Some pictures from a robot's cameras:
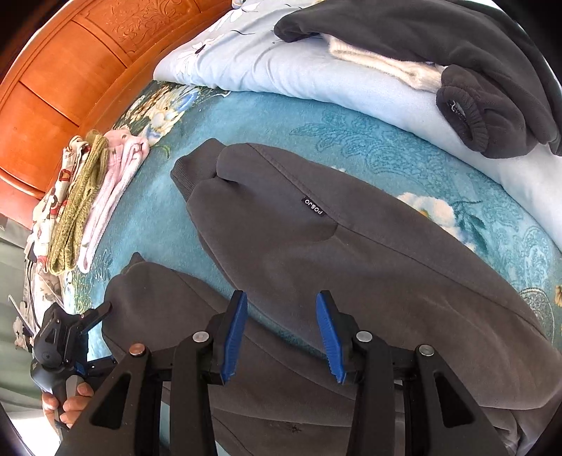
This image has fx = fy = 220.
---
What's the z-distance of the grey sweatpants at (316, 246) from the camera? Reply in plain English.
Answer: Around 18.0 centimeters.
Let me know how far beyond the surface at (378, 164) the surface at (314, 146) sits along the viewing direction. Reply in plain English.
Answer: By about 3.1 centimeters.
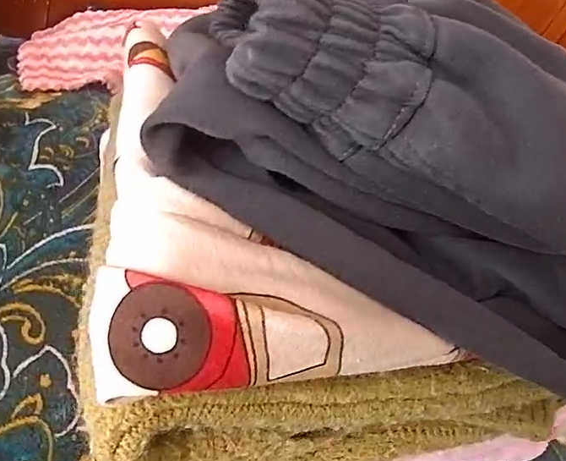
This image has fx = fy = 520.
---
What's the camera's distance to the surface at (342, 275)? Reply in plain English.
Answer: It's roughly 14.8 centimeters from the lens.
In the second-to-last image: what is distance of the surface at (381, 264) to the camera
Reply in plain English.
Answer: That's 16.0 centimeters.
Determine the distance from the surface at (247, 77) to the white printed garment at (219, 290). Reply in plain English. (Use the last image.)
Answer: About 5.6 centimeters apart.
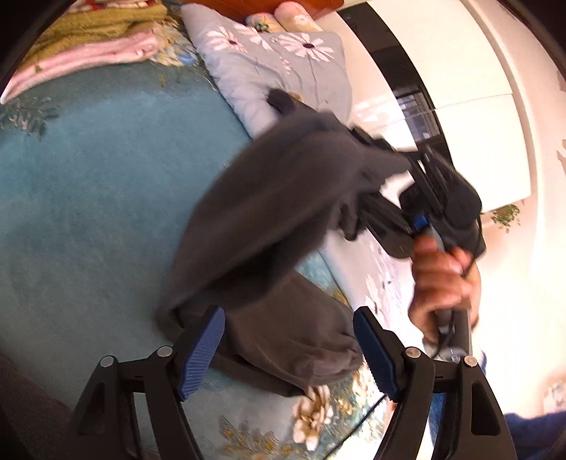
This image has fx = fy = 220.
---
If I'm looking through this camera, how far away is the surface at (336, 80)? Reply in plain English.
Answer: 75.9 centimeters or so.
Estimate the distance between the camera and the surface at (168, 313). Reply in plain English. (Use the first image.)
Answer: About 20.1 centimeters.
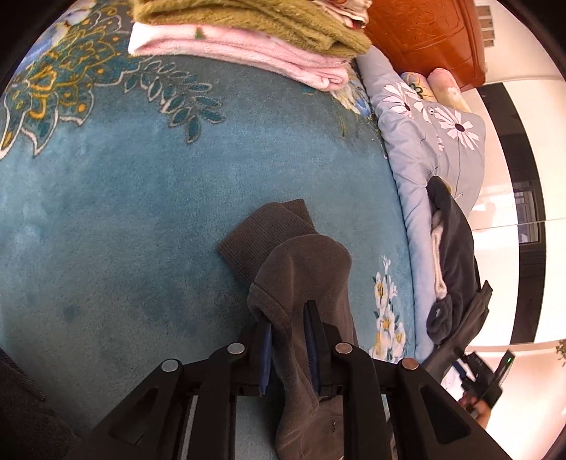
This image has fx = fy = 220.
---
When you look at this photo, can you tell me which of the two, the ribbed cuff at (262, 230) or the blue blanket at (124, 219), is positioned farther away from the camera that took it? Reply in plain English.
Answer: The ribbed cuff is further.
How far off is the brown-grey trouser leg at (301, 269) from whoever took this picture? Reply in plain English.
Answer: It's 13.9 centimeters away.
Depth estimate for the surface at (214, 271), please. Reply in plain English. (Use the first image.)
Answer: The surface at (214, 271) sits about 22.7 centimeters away.
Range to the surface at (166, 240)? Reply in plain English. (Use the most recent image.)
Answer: That's 12.6 centimeters.
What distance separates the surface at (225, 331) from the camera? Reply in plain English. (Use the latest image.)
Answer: Roughly 14.8 centimeters.
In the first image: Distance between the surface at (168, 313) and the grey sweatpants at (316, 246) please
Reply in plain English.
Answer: ~16.9 centimeters
